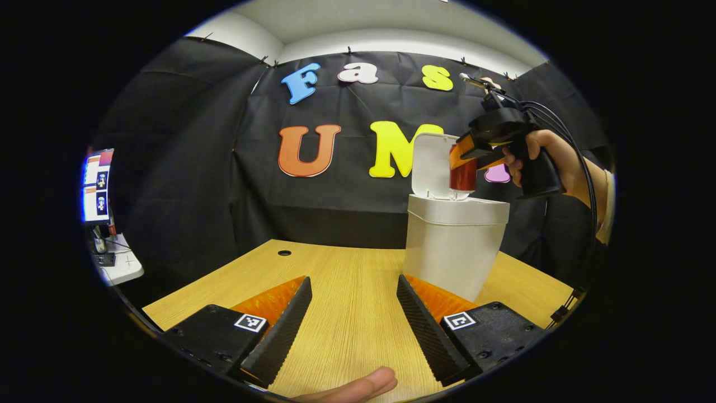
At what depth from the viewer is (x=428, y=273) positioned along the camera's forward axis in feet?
0.933

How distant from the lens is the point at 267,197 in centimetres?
74.6

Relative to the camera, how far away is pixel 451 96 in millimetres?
704

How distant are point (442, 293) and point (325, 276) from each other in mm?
414

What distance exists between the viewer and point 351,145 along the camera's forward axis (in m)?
0.725

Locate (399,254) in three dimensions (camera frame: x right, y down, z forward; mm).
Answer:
(165, 207, 643)

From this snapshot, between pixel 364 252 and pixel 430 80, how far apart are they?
42.01 inches

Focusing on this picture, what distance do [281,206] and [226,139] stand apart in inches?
19.39

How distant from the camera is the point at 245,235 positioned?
787mm

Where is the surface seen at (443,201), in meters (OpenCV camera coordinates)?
(0.136, -0.009, 0.256)

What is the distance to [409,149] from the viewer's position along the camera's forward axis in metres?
0.708

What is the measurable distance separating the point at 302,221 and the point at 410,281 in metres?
0.673

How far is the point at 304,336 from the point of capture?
0.720ft

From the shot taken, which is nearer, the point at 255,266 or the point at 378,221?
the point at 255,266

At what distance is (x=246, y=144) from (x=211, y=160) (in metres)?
0.212

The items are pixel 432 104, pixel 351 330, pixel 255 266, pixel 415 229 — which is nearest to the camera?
pixel 351 330

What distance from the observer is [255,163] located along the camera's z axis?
738mm

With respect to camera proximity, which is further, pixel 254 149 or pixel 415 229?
pixel 254 149

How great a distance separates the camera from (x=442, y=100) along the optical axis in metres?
0.702

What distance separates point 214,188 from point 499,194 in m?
1.345

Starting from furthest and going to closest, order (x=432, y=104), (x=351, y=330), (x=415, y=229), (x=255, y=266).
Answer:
(x=432, y=104) → (x=255, y=266) → (x=415, y=229) → (x=351, y=330)

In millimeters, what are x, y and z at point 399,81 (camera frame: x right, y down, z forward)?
(230, -753, 704)

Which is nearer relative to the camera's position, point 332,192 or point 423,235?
point 423,235
